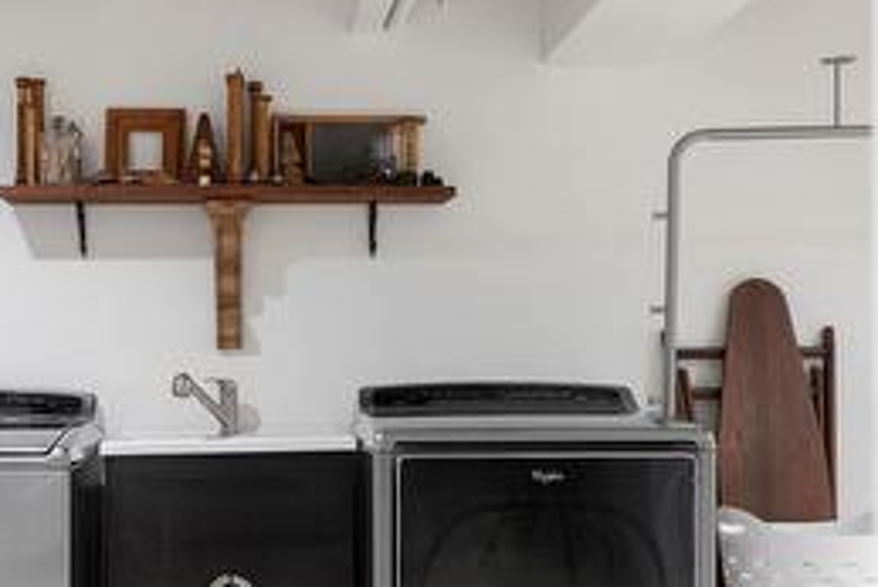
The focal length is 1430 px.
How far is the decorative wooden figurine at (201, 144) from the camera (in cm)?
399.4
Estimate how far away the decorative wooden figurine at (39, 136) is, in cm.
398.9
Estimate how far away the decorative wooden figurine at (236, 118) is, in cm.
398.8
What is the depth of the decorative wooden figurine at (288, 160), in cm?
406.6
